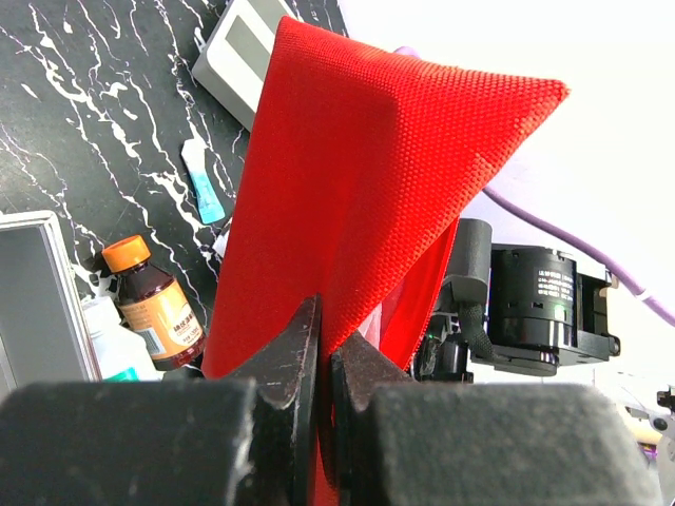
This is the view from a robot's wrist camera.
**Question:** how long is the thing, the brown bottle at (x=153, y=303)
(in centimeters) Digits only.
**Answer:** 10.0

